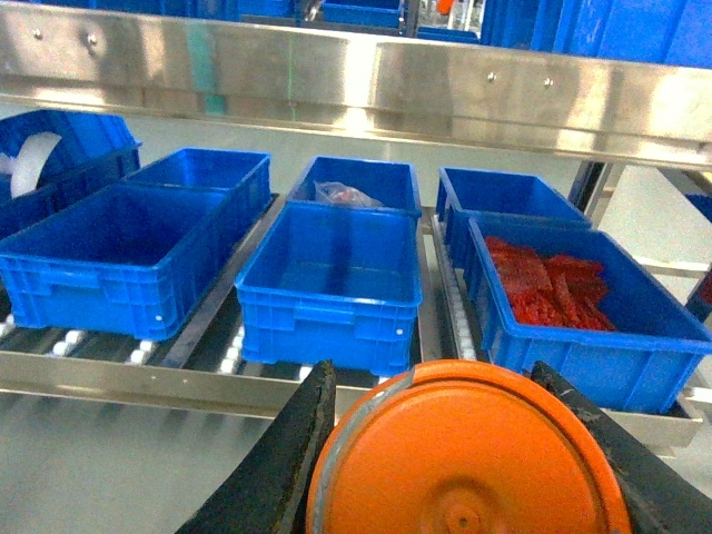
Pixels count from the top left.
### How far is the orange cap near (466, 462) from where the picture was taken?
About 0.065 m.

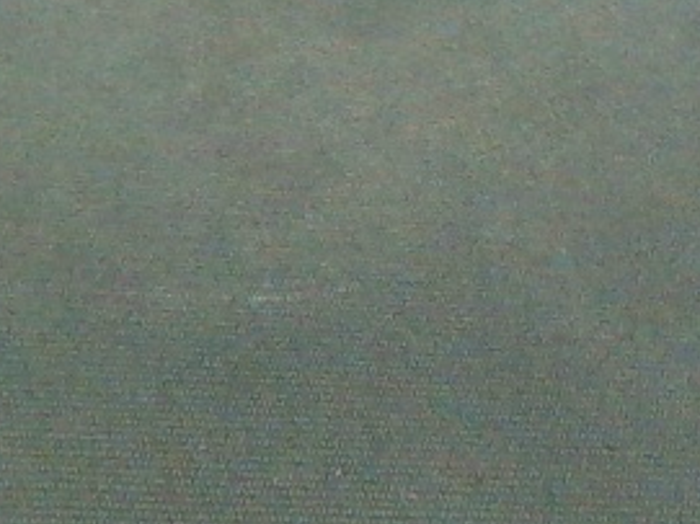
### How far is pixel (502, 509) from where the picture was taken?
About 0.260 m.

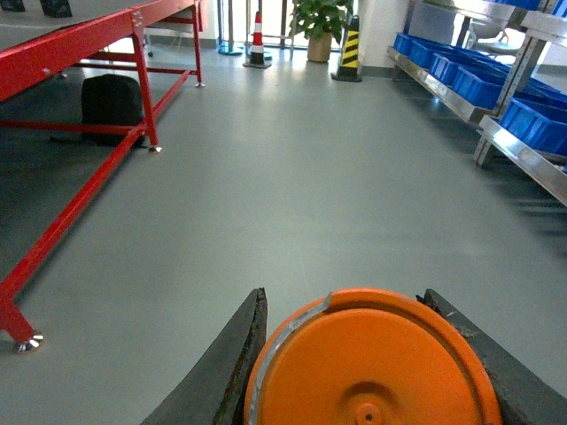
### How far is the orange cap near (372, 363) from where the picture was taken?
About 0.065 m.

